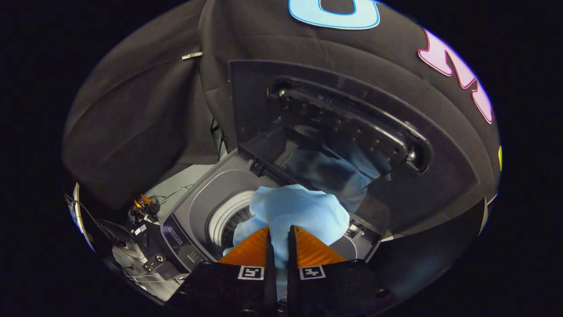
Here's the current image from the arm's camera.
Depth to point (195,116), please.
Roughly 79.6 cm

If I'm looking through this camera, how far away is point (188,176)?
Roughly 104.5 cm

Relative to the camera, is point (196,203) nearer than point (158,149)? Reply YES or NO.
YES

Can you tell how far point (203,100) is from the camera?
Roughly 74.5 cm

